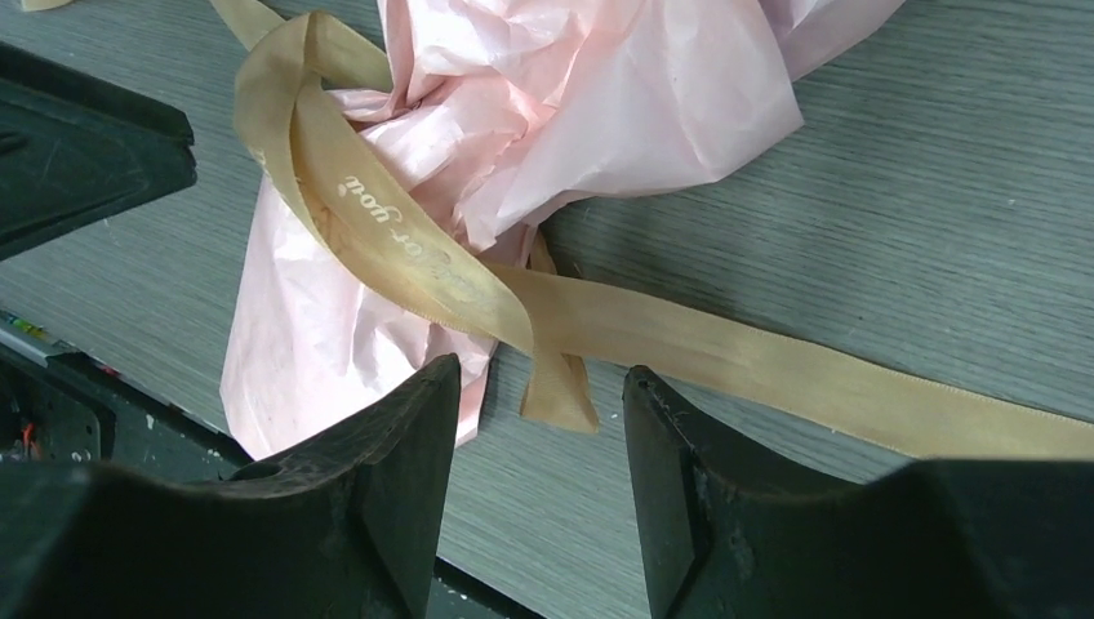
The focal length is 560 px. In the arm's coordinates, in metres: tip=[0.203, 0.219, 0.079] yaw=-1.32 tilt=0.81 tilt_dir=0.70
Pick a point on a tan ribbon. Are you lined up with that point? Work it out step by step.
Tan ribbon: pixel (564, 319)
Where the gripper would land if lowered straight down: (605, 335)
Offset right in the picture ≈ -0.013 m
Offset up in the picture ≈ 0.005 m
Picture right, in the arm's axes = (cos(yaw), sin(yaw)) = (cos(-1.32), sin(-1.32)) = (0.248, -0.969)
Picture up, in the arm's axes = (-sin(yaw), cos(yaw)) = (0.969, 0.248)
Move = offset right × picture right + offset up × picture up = -0.013 × (0.248, -0.969) + 0.005 × (0.969, 0.248) = (0.002, 0.014) m
Goal = tip + move = (0.203, 0.219) + (0.002, 0.014) = (0.205, 0.233) m
Distance to move = √(0.002² + 0.014²) = 0.014 m
Lined up (within 0.02 m)? 0.014 < 0.02, so yes
